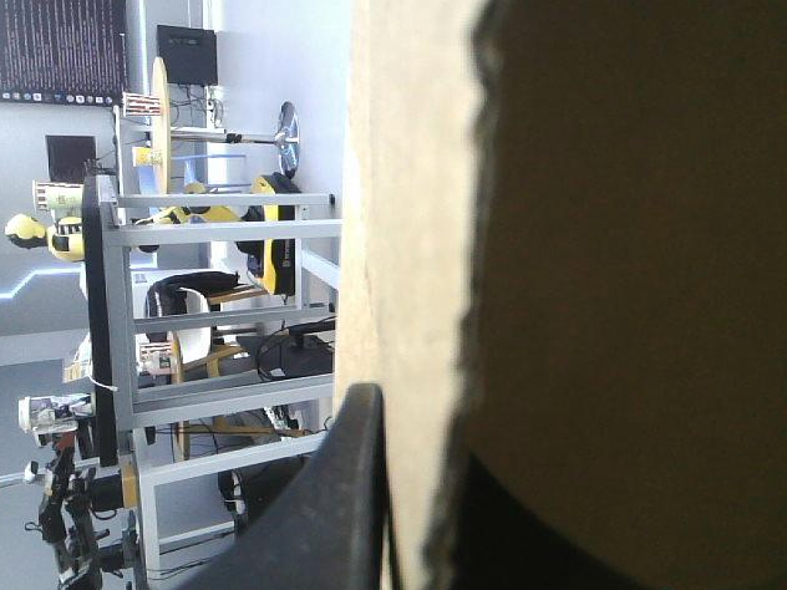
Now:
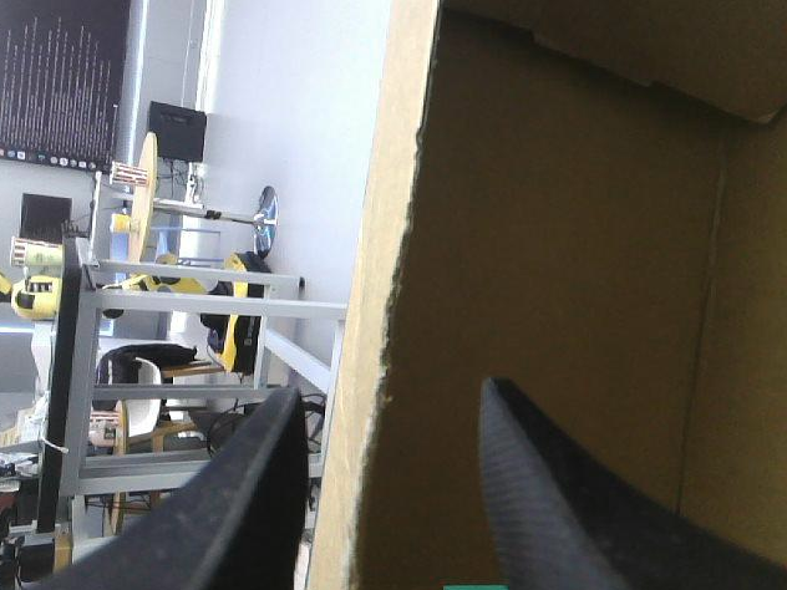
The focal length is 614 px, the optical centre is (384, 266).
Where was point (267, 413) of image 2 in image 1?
on the gripper
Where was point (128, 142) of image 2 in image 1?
[142, 71]
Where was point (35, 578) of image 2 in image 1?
[108, 508]
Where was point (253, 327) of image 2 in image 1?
[289, 249]
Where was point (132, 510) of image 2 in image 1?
[195, 434]
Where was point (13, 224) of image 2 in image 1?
[41, 168]
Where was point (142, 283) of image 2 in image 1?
[172, 215]
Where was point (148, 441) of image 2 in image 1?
[203, 366]
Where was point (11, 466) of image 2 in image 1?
[65, 407]
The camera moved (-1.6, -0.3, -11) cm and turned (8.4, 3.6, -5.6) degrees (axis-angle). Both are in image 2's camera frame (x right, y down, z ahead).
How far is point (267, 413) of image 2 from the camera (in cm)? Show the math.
In image 1: it moves with the camera, so can't triangulate
Depth ≈ 10.2 cm
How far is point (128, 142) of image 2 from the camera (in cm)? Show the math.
In image 1: (142, 71)
Lens distortion: small
Corrected for the turn = (142, 71) rotated by (-8.4, -3.6, 5.6) degrees = (122, 139)
Disparity in x = 122 − 128 = -6 px, too small to triangulate
Depth ≈ 564.8 cm
